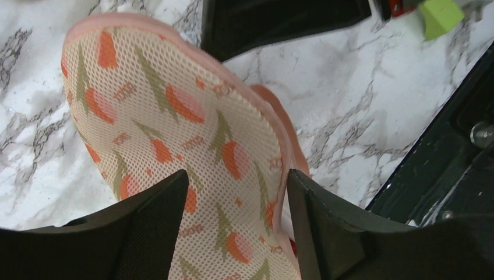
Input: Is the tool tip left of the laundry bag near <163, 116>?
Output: no
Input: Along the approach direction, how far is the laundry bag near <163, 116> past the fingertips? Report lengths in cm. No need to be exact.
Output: 3
